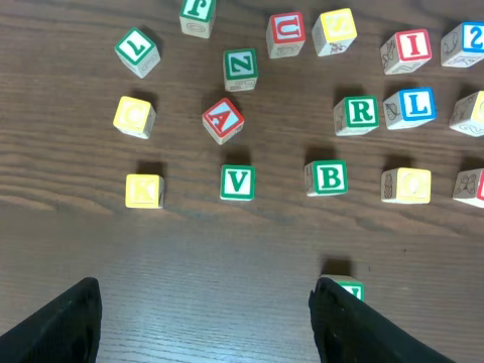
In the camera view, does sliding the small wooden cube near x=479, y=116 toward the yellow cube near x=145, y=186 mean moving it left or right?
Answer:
left
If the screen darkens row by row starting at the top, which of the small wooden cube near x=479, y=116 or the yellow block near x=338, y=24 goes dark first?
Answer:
the yellow block
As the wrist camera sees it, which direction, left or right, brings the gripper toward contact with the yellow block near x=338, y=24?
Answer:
right
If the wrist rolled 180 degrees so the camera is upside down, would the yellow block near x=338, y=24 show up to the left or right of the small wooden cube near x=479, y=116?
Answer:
right
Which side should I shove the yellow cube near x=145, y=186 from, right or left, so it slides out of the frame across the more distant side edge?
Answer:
left
